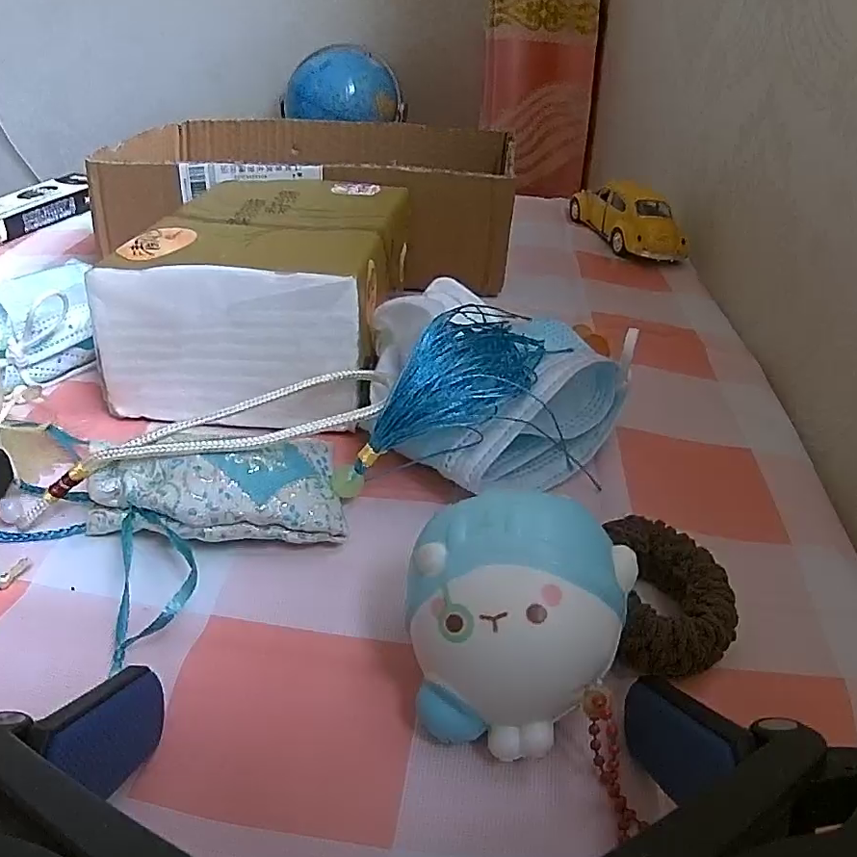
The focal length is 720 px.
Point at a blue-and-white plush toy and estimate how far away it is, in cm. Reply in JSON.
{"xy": [512, 612], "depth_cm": 12.9}
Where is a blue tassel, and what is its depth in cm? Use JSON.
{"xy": [471, 373], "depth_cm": 20.4}
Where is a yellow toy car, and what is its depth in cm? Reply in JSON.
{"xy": [634, 223], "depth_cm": 42.1}
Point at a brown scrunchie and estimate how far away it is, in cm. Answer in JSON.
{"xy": [690, 610], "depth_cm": 16.6}
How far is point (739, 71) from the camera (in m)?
0.34
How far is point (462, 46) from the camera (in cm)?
112.2
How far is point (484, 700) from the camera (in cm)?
13.3
